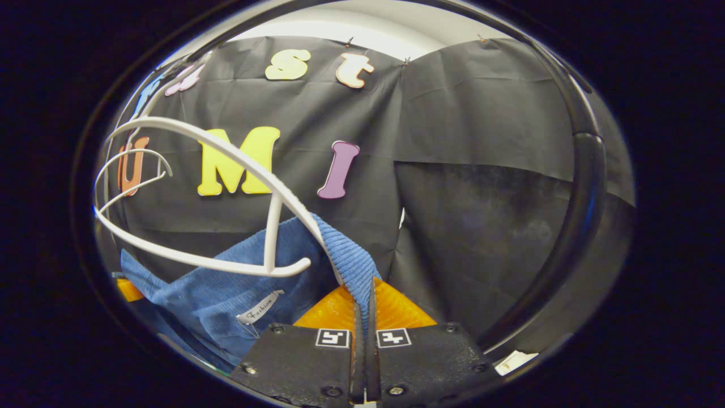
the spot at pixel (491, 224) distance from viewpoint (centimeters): 40
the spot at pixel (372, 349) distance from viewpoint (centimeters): 6
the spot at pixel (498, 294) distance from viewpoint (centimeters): 38
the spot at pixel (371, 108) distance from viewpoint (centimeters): 60
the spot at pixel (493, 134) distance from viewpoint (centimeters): 33
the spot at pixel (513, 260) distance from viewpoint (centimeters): 35
